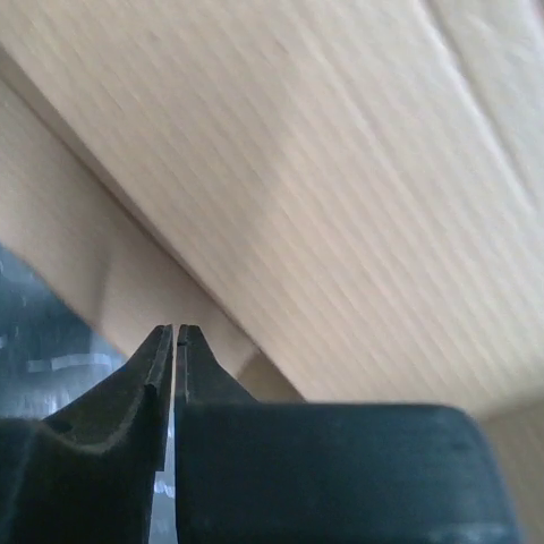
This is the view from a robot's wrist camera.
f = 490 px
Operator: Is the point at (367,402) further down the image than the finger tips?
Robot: Yes.
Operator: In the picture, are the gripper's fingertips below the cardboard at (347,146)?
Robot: Yes.
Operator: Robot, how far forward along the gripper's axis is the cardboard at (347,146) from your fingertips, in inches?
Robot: Approximately 0.2 in.
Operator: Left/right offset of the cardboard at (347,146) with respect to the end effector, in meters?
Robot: Right 0.039 m.
